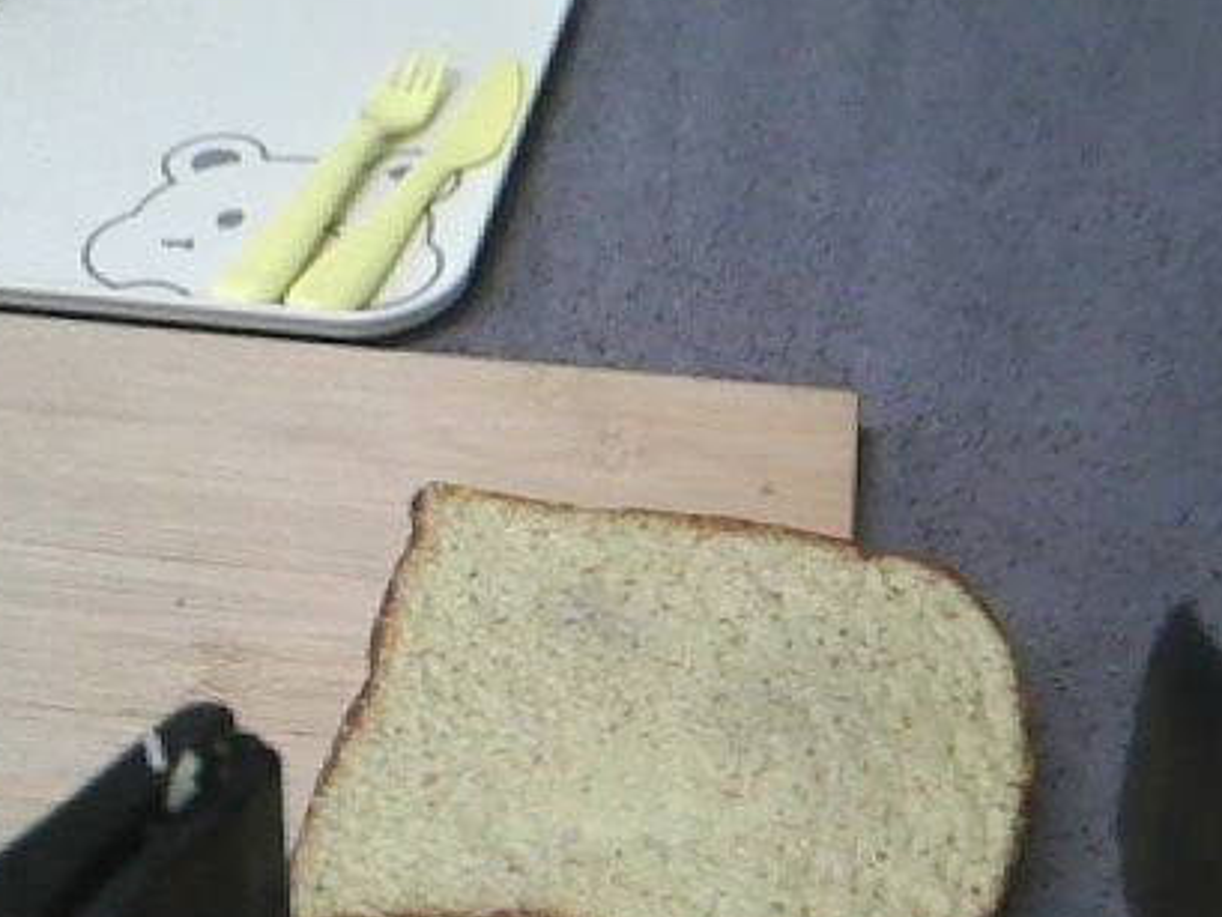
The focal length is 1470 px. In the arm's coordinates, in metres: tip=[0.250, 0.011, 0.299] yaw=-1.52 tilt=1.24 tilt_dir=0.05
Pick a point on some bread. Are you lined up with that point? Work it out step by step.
Bread: pixel (673, 745)
Going straight down, the gripper lands: below the image
Gap right in the image ≈ -0.004 m
Gap up in the image ≈ 0.122 m
Image right, in the arm's axes = (cos(yaw), sin(yaw)) = (cos(-1.52), sin(-1.52)) = (0.051, -0.999)
Image up, in the arm's axes = (-sin(yaw), cos(yaw)) = (0.999, 0.051)
Move = gap right · image right + gap up · image up = -0.004 · (0.051, -0.999) + 0.122 · (0.999, 0.051) = (0.122, 0.010) m
Goal = tip + move = (0.250, 0.011) + (0.122, 0.010) = (0.372, 0.021) m
Length of the move = √(0.122² + 0.010²) = 0.122 m
Lined up (within 0.02 m)? 0.122 ≥ 0.02, so no
